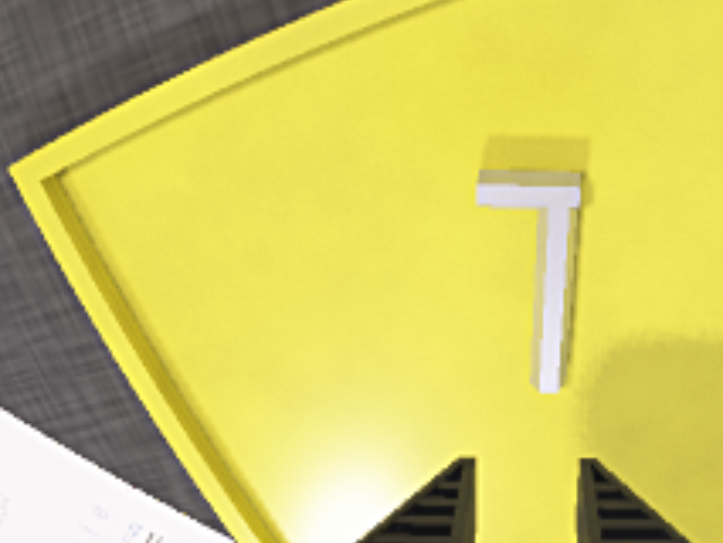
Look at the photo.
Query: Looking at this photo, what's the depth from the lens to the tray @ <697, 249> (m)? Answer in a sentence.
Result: The z-distance from the camera to the tray @ <697, 249> is 0.200 m.
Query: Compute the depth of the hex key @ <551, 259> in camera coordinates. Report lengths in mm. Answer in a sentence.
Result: The distance between the lens and the hex key @ <551, 259> is 199 mm.
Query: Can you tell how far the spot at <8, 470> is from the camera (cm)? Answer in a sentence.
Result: In this image, the depth of the spot at <8, 470> is roughly 27.5 cm.
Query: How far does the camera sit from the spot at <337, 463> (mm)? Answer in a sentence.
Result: The distance from the camera to the spot at <337, 463> is 246 mm.
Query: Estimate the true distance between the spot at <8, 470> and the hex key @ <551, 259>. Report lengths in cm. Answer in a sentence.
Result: The hex key @ <551, 259> lies at a distance from the spot at <8, 470> of about 20.6 cm.
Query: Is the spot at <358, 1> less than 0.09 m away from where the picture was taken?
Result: No
